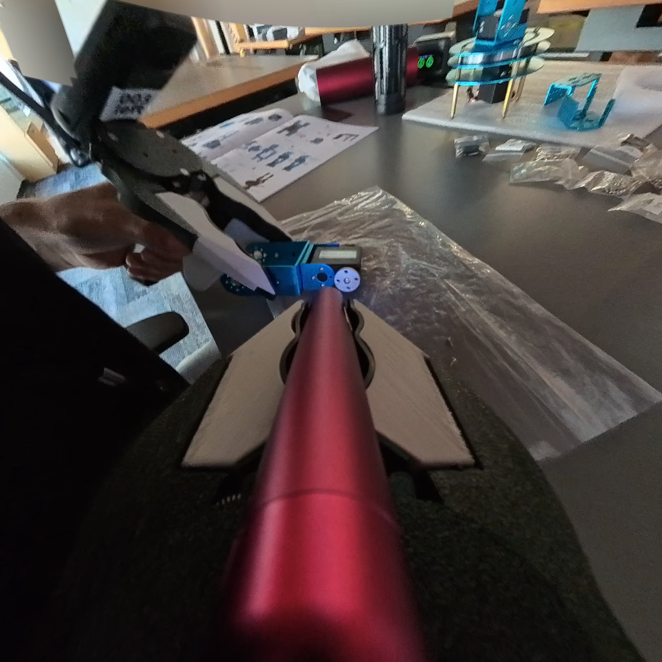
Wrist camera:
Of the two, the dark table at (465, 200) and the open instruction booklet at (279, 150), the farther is the open instruction booklet.
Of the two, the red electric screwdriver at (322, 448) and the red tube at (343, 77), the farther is the red tube.
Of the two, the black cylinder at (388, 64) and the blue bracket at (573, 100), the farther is the black cylinder.
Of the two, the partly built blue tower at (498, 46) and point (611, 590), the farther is the partly built blue tower at (498, 46).
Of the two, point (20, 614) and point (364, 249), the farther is point (364, 249).
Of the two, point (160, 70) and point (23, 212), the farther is point (23, 212).
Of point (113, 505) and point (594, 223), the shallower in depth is point (113, 505).
